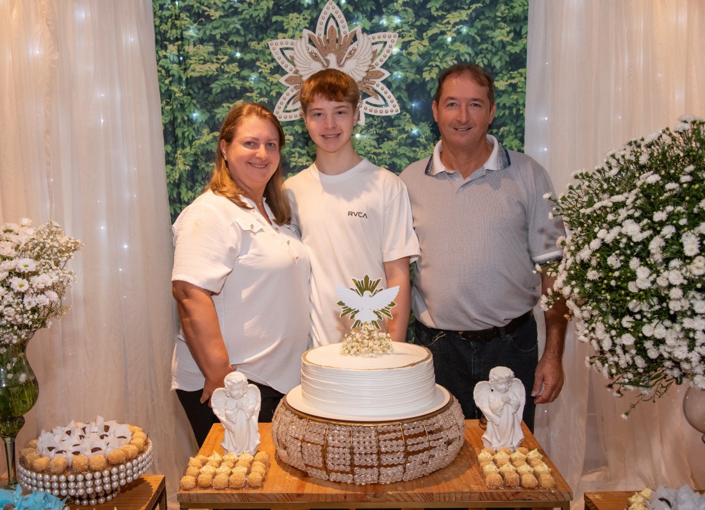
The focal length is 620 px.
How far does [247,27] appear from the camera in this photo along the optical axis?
3152 mm

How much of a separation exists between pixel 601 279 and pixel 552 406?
1.86 metres

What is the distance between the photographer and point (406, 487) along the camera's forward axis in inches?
58.8

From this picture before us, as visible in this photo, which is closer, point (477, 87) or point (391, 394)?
point (391, 394)

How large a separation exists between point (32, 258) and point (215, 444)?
742 millimetres

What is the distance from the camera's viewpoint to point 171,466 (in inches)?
122

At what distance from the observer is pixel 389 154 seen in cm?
319

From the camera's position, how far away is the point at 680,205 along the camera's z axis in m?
1.31

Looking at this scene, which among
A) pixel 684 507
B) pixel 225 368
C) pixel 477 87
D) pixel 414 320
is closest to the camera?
pixel 684 507

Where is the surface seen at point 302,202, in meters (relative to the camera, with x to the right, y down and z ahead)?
(-0.20, -0.21, 2.54)

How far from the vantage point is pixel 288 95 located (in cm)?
319

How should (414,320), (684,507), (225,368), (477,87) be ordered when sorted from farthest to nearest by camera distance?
(414,320) > (477,87) > (225,368) > (684,507)

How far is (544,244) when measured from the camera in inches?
97.7

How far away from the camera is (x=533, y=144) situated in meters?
3.08

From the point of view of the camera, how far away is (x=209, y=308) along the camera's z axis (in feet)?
6.98

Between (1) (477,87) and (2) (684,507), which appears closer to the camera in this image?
(2) (684,507)

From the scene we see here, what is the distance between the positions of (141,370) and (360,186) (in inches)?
54.6

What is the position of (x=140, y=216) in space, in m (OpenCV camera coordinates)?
(-1.01, -0.18, 2.96)

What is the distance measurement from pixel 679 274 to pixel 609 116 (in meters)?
1.83

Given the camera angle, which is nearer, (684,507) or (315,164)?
(684,507)

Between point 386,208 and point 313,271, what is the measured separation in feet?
1.27

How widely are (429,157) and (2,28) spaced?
1790mm

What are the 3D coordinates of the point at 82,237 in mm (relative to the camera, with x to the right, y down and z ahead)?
(-1185, -77, 2723)
